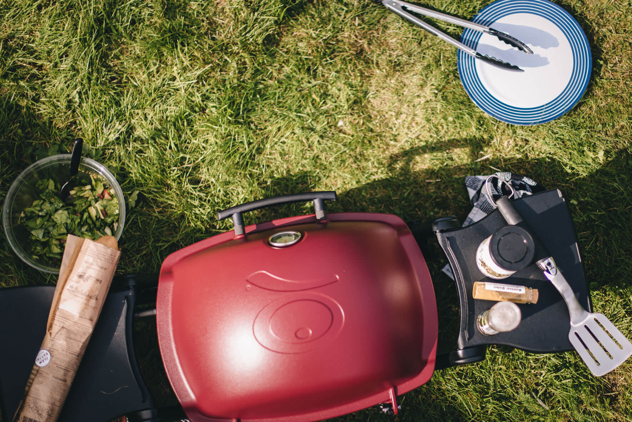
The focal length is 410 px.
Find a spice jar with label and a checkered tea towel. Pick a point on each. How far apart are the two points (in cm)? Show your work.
Spice jar with label: at (505, 252), depth ≈ 65.3 cm
Checkered tea towel: at (497, 192), depth ≈ 83.5 cm
Offset across the image ≈ 12.2 cm
Depth offset = 83.5 - 65.3 = 18.2 cm
Total distance = √(offset across the image² + depth offset²) = √(12.2² + 18.2²) = 21.9 cm
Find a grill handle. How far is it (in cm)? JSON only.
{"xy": [277, 201], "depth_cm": 71.1}
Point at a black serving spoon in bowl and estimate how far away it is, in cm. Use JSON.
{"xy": [73, 169], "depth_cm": 82.5}
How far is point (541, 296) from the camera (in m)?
0.719
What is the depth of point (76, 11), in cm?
96.8
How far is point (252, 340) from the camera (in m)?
0.610
